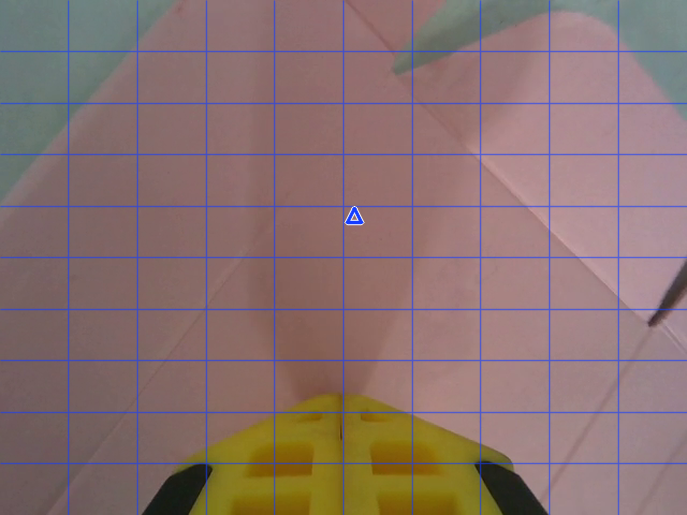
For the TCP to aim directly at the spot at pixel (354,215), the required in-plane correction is 0.3 cm right and 4.0 cm up.
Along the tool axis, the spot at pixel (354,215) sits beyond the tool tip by 2.1 cm.
